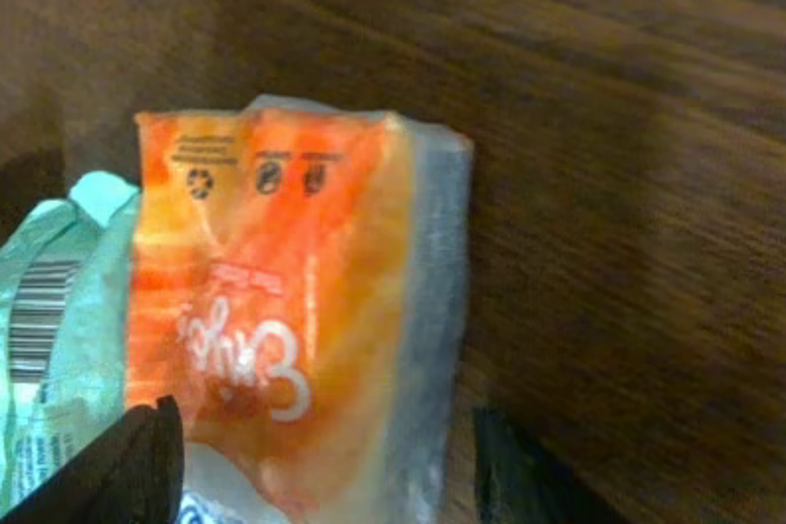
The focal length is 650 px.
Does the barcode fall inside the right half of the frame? No
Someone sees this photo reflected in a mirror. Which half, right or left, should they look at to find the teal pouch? Right
